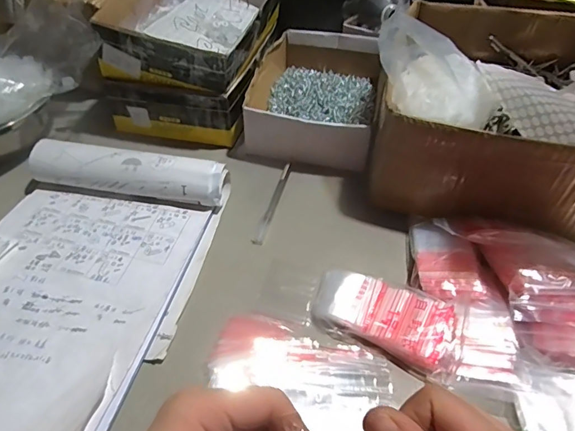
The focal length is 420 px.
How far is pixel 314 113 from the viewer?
1.954 ft

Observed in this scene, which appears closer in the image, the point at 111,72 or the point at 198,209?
the point at 198,209

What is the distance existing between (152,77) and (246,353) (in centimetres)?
36.3

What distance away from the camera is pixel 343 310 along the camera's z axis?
14.66 inches

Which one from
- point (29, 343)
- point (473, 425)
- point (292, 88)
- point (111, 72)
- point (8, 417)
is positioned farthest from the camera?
point (292, 88)

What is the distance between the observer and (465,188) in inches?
16.88

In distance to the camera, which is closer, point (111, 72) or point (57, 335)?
point (57, 335)

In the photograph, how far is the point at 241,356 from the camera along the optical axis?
34.4 cm

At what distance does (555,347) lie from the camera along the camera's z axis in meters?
0.355

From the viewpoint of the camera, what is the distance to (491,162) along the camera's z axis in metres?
0.400

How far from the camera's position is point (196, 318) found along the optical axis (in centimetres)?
37.8

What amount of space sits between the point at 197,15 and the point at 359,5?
0.259m

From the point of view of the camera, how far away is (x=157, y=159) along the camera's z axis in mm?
459

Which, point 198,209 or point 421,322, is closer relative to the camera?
point 421,322

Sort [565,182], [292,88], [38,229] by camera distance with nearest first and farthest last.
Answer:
[565,182] → [38,229] → [292,88]

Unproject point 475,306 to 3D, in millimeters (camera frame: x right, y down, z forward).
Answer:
(162, 79, 375)

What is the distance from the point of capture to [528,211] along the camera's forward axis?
43.0cm

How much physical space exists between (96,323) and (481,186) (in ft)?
1.252

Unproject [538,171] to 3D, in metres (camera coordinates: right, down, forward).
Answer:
(0.226, -0.040, 0.390)

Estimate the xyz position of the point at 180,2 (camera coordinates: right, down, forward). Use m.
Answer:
(-0.166, -0.328, 0.640)

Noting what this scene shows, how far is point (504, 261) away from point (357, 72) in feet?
1.394

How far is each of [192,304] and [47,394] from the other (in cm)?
12.9

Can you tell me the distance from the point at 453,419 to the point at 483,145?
0.859 feet
